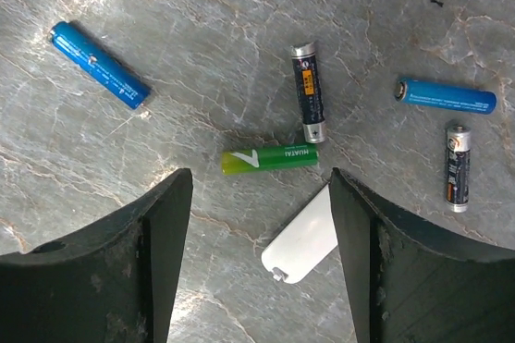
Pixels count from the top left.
<question>how much do we shift the wrist sideways to center the fingers on the green battery at (279, 157)</question>
<answer>right: 0.9 cm</answer>
<question>need to line the fingers up with the dark silver-tipped battery at (304, 54), which way, left or right?</question>
<answer>right</answer>
<question>Would a move to the left bring the gripper in line with the bright blue battery at (66, 37)?</question>
<answer>yes</answer>
